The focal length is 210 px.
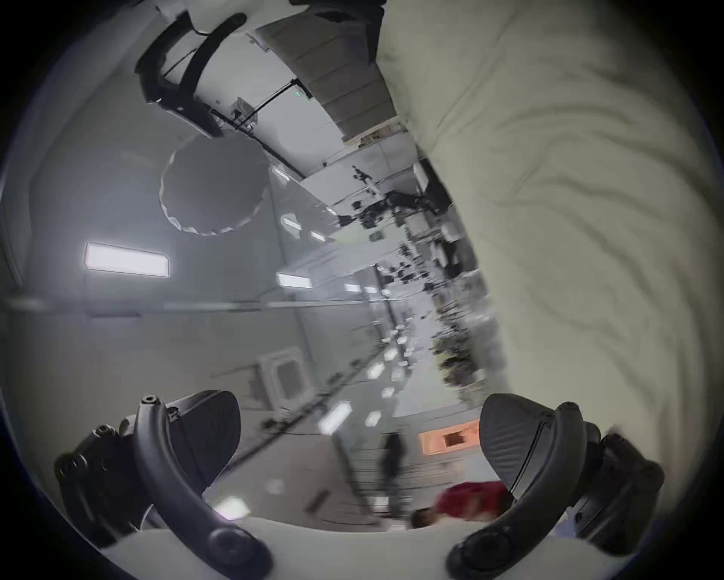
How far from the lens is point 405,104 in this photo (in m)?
0.540

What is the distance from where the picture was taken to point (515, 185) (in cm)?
31.6

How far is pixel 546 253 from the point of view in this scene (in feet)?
1.052

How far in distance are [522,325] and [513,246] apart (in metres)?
0.353

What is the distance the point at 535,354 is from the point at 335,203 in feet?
11.654

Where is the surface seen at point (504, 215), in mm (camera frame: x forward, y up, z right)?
(433, 188, 354)

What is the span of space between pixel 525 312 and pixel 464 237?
8.734 ft

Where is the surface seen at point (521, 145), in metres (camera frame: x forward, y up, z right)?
(0.220, 0.228, 0.249)

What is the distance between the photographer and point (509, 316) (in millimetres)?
785

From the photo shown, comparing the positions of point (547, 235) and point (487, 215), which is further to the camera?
point (487, 215)

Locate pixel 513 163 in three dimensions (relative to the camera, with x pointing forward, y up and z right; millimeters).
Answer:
(273, 227, 270)

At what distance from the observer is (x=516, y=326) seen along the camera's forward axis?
714 millimetres

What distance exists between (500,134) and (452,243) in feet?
12.426

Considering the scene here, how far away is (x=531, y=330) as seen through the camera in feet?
1.837

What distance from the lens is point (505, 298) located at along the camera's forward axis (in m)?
0.742

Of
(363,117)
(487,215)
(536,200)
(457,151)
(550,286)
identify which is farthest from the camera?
(363,117)

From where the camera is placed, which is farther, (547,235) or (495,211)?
(495,211)

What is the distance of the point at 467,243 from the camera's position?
2.868 m

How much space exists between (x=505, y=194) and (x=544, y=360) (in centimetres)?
52.5

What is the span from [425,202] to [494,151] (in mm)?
2272

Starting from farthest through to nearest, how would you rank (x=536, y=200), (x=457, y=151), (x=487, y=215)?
(x=487, y=215) > (x=457, y=151) > (x=536, y=200)

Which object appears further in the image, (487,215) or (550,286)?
(487,215)

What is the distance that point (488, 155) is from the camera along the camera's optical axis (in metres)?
0.340
